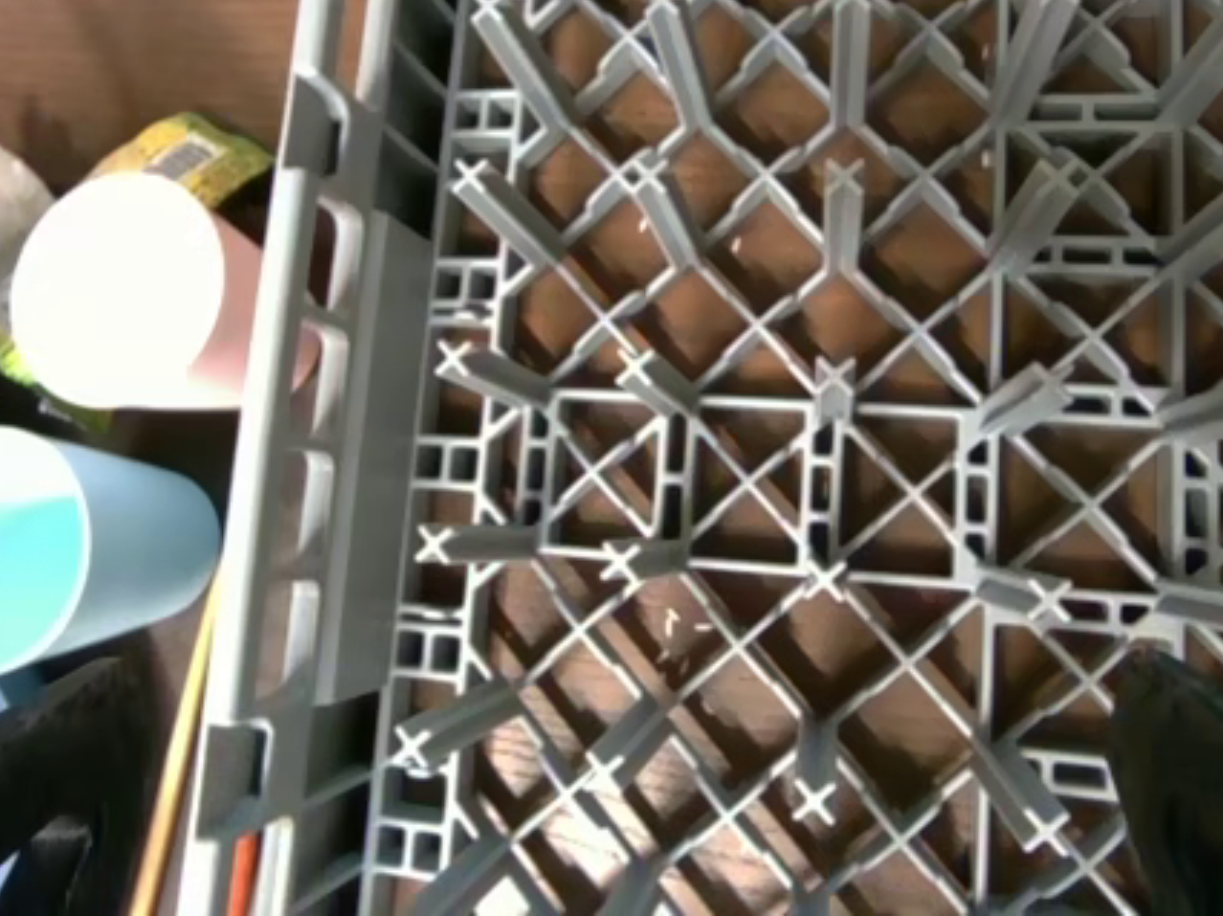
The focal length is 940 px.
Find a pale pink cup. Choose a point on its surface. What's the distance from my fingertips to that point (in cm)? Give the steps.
Where the fingertips would meet: at (635, 736), depth ≈ 9.5 cm
Pale pink cup: at (133, 300), depth ≈ 29.5 cm
Ahead = object depth - fingertip depth = 29.5 - 9.5 = 20.0 cm
Right of the fingertips ≈ -16.0 cm
Down from the fingertips ≈ -6.5 cm
Distance = sqrt(ahead^2 + right^2 + down^2) = sqrt(20.0^2 + (-16.0)^2 + (-6.5)^2) = 26.4 cm
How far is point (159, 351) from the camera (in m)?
0.29
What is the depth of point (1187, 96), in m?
0.29
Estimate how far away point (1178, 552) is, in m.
0.29
